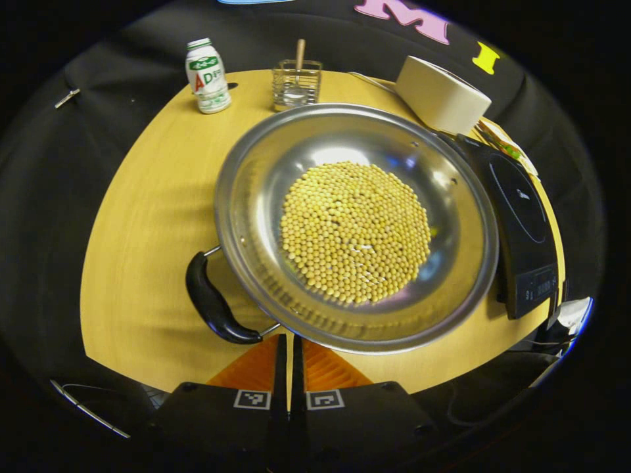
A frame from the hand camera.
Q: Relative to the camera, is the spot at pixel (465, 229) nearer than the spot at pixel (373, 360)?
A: No
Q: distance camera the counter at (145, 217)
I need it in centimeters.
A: Around 20.2 centimetres
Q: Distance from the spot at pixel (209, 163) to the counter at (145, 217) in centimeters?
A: Around 11.8 centimetres
